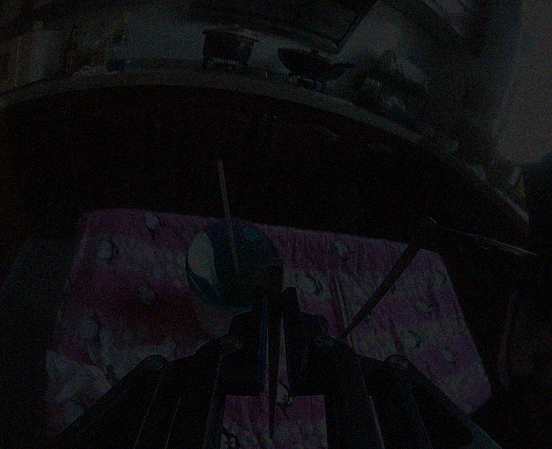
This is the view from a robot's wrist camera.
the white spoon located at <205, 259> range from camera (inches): 11.9
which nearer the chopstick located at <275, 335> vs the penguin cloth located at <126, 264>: chopstick
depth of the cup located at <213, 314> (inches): 10.4
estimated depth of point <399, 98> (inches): 50.5
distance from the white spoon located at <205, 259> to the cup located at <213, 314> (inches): 2.9
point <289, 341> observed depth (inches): 3.2
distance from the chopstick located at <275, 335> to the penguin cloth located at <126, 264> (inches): 13.7
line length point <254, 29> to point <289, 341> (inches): 57.3
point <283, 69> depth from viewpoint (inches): 47.6
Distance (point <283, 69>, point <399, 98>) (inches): 29.9
